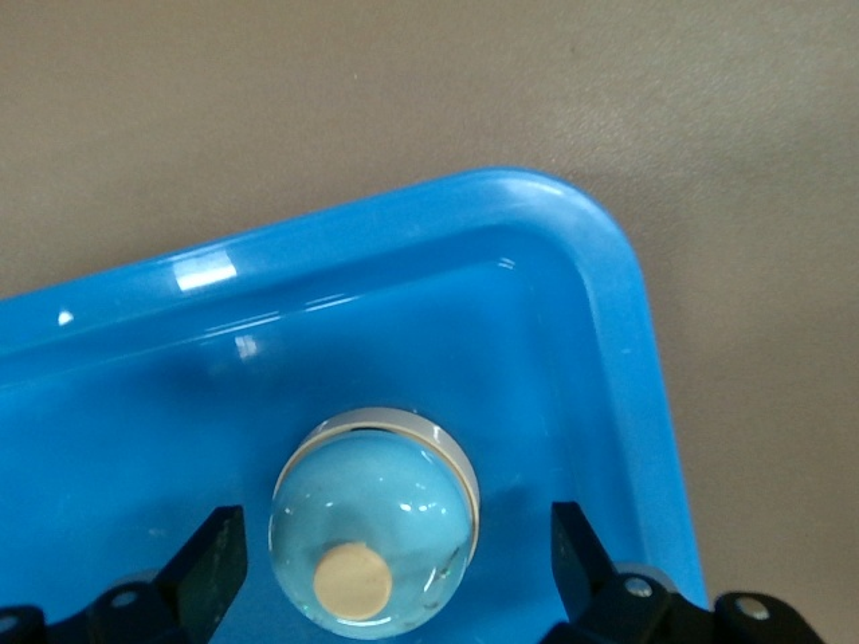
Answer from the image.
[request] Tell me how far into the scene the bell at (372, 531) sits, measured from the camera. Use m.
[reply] 0.133 metres
